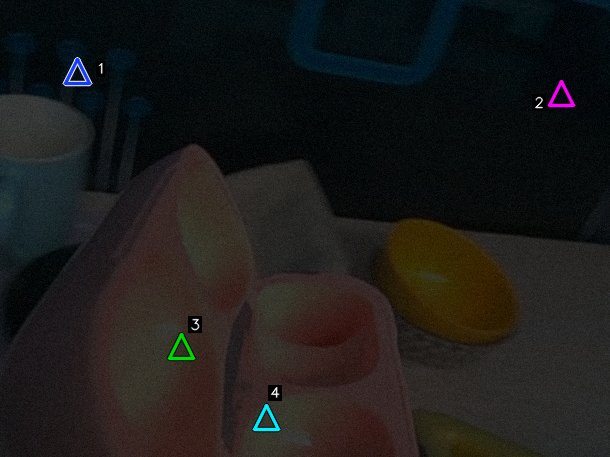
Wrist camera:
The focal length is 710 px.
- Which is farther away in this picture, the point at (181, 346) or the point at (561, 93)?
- The point at (561, 93).
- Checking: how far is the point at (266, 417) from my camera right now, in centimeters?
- 7.6 centimetres.
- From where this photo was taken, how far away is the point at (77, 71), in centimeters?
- 54.4 centimetres.
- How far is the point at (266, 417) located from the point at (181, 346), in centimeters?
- 1.2 centimetres.
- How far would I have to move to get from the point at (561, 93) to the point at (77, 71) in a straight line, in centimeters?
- 43.4 centimetres.
